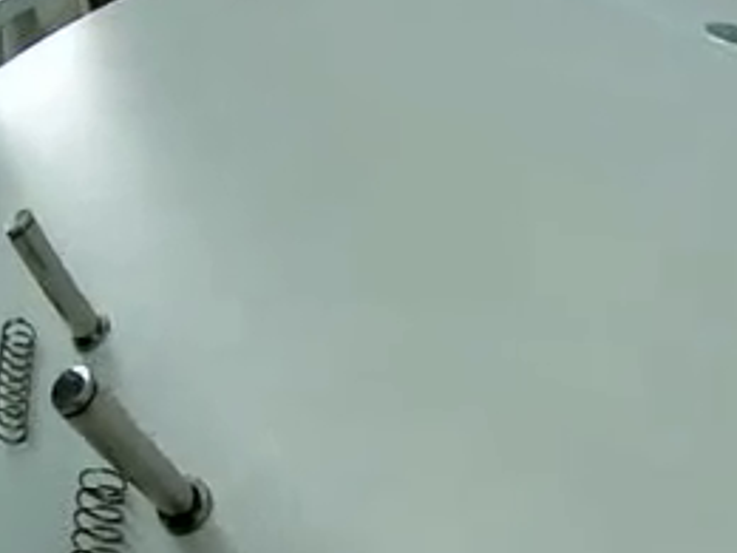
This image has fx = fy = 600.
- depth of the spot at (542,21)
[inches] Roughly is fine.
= 14
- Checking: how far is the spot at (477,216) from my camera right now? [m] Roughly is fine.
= 0.22
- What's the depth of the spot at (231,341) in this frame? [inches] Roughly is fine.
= 8
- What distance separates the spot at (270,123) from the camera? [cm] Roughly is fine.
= 30
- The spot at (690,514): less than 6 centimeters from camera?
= nope
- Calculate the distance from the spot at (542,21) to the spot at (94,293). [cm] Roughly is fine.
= 30
